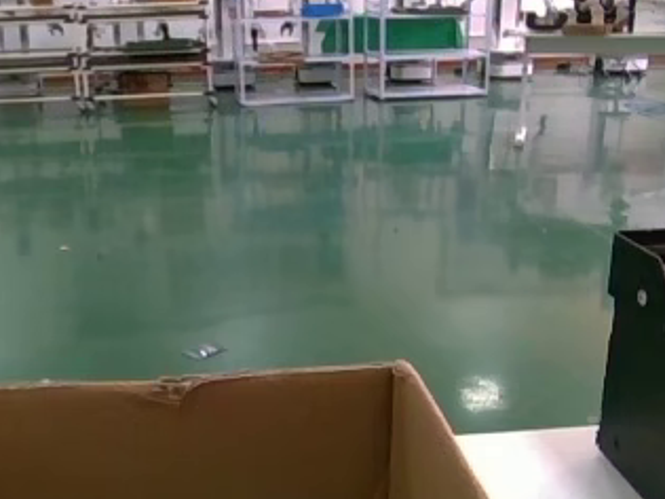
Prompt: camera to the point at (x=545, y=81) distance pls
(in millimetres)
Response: 6969

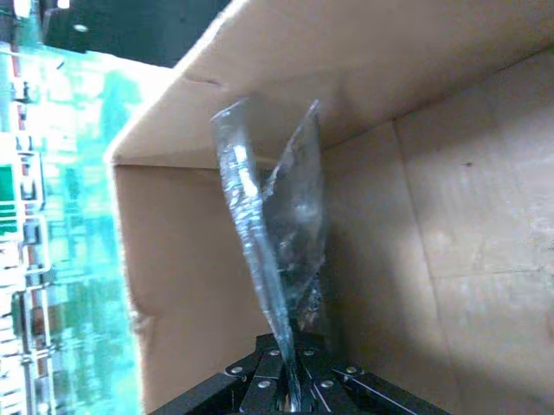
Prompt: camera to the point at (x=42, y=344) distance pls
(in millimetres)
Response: 4883

